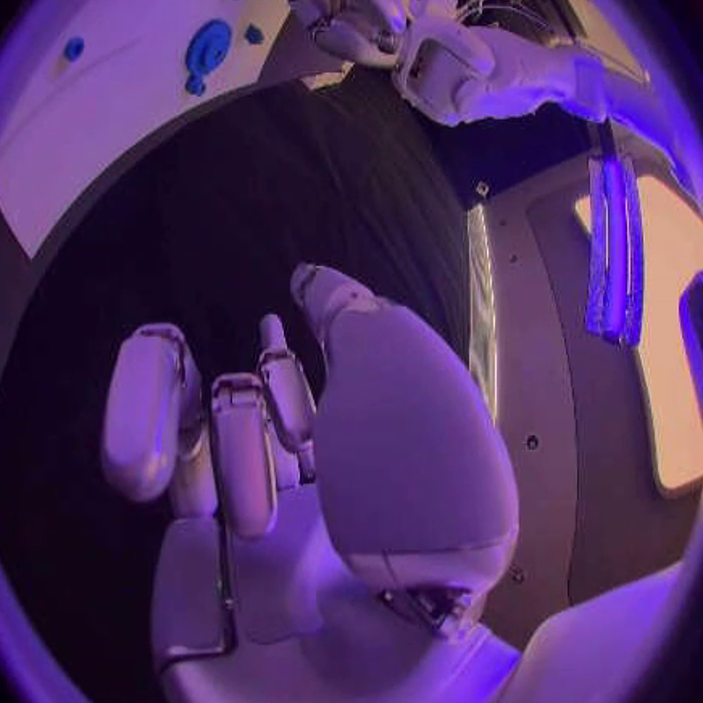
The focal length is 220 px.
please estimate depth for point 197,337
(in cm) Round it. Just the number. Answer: 41
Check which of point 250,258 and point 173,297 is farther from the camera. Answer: point 250,258
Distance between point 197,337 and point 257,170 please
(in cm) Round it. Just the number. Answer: 48
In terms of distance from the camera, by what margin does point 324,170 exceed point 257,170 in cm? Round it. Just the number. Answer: 20
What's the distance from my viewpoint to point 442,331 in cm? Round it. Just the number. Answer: 111
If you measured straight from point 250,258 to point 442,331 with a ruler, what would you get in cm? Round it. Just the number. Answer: 97
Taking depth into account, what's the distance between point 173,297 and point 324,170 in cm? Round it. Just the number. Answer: 70
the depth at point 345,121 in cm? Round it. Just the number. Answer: 96
